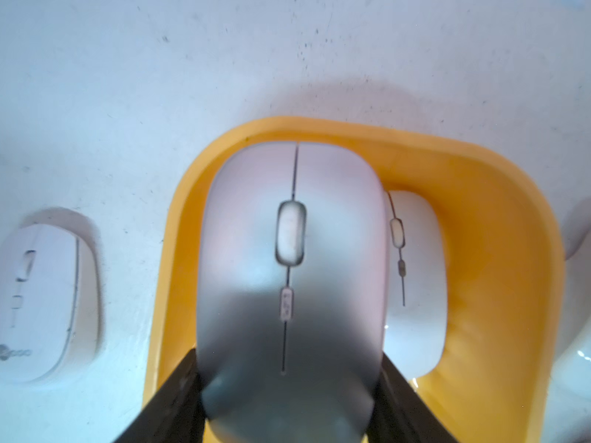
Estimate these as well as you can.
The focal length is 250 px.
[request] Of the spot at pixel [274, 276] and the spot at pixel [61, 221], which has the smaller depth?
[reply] spot at pixel [274, 276]
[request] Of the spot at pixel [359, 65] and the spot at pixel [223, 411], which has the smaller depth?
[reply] spot at pixel [223, 411]
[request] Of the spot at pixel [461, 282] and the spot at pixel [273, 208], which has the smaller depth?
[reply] spot at pixel [273, 208]
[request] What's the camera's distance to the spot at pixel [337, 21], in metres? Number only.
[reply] 0.173
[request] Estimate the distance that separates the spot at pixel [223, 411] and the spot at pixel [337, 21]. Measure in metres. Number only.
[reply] 0.215
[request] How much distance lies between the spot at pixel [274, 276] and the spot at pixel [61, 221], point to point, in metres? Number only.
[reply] 0.187
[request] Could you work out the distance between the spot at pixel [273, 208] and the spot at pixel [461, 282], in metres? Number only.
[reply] 0.144
